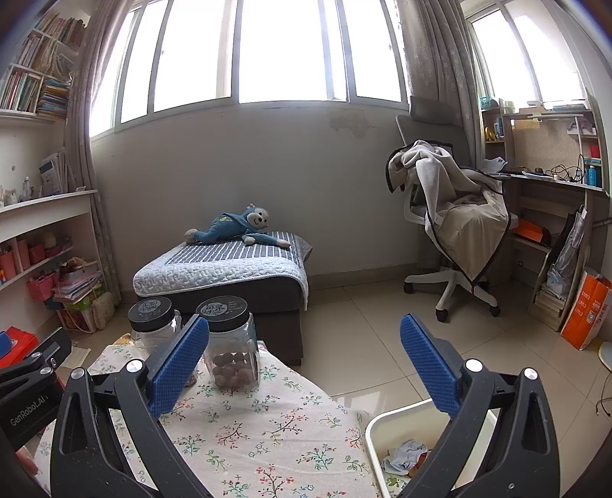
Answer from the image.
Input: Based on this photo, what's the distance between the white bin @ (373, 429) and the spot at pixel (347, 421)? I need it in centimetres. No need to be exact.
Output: That's roughly 5 centimetres.
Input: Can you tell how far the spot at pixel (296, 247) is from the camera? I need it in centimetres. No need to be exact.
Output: 91 centimetres.
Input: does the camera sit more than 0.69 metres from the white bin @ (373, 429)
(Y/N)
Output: N
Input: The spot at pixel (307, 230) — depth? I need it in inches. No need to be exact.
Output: The spot at pixel (307, 230) sits about 49 inches away.
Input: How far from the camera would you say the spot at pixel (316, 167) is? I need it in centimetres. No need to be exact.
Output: Its depth is about 117 centimetres.
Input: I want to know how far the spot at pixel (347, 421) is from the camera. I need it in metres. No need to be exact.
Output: Estimated at 0.30 metres.
